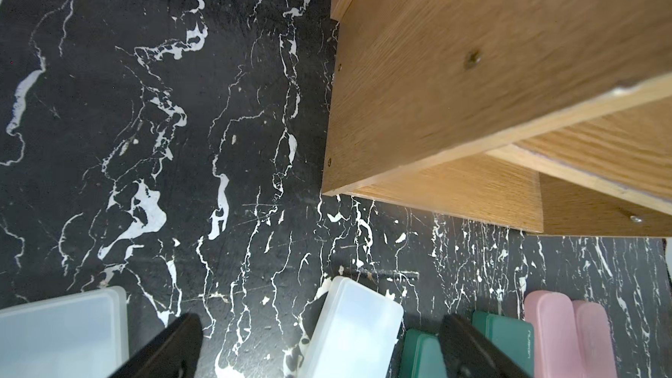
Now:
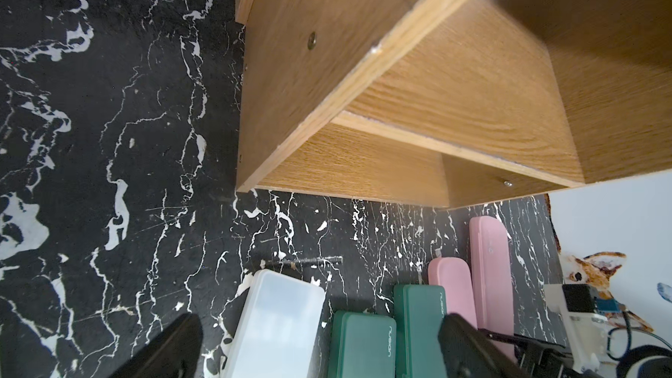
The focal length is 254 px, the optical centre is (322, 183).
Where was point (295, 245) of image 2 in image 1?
[373, 255]
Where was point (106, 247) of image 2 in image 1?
[209, 236]
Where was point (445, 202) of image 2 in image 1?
[538, 227]
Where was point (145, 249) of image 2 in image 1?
[240, 242]
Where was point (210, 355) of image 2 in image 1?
[289, 352]
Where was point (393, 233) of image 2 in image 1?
[474, 254]
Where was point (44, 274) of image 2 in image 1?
[161, 255]
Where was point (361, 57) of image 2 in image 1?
[589, 96]
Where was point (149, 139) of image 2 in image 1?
[248, 136]
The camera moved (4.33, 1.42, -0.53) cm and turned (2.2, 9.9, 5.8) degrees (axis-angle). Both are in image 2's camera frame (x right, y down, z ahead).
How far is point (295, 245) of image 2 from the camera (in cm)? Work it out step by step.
Match in image 1: (373, 255)
Lens distortion: small
Corrected for the turn = (373, 255) rotated by (-2.2, -9.9, -5.8) degrees = (336, 261)
Parallax in x = 336 - 295 = 41 px
Pixels from centre = 336 - 322 = 14 px
Depth = (focal length * move right - pixels from centre * move ahead) / parallax = (254 * 4.33 - 14 * (-0.53)) / 41 = (1099.82 - (-7.42)) / 41 = 1107.24 / 41 = 27.0 cm
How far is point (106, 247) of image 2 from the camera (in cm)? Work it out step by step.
Match in image 1: (209, 236)
Lens distortion: small
Corrected for the turn = (209, 236) rotated by (-2.2, -9.9, -5.8) degrees = (157, 267)
Parallax in x = 157 - 106 = 51 px
Pixels from centre = 157 - 322 = -165 px
Depth = (focal length * move right - pixels from centre * move ahead) / parallax = (254 * 4.33 - (-165) * (-0.53)) / 51 = (1099.82 - 87.45) / 51 = 1012.37 / 51 = 19.9 cm
